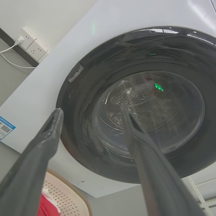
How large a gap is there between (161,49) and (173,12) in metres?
0.069

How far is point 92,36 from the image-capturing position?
0.304 m

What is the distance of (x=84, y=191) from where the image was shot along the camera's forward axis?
0.717 meters

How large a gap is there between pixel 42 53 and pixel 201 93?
3.074ft

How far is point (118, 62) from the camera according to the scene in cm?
31.9

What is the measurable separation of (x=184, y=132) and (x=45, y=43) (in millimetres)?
937

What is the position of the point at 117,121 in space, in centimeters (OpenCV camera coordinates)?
(2.9, 4.5, 49.6)

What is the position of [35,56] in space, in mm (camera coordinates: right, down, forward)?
(-490, -355, 950)

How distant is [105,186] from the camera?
689mm

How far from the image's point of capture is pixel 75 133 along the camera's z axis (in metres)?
0.427

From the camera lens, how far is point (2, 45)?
0.870m

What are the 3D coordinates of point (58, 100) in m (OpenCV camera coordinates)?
(-0.125, -0.019, 0.364)

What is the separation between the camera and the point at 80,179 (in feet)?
2.147

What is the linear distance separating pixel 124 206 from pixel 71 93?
0.841m

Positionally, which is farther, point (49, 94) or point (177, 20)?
point (49, 94)

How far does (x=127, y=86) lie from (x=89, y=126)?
0.525 feet

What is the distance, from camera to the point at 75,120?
0.404 meters

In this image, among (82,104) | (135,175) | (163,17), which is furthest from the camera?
(135,175)

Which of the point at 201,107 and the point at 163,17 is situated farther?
the point at 201,107

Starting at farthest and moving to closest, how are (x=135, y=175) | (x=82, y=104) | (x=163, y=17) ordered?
(x=135, y=175) → (x=82, y=104) → (x=163, y=17)

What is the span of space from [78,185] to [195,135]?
547 millimetres

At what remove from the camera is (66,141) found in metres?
0.440

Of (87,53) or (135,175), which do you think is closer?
(87,53)
